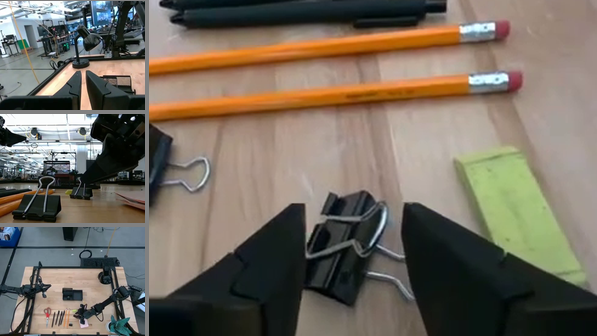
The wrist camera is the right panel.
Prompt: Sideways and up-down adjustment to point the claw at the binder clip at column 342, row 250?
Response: Left by 2 mm, then down by 15 mm

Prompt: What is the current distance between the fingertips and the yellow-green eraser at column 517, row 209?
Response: About 54 mm

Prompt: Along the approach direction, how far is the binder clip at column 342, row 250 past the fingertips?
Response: About 7 mm

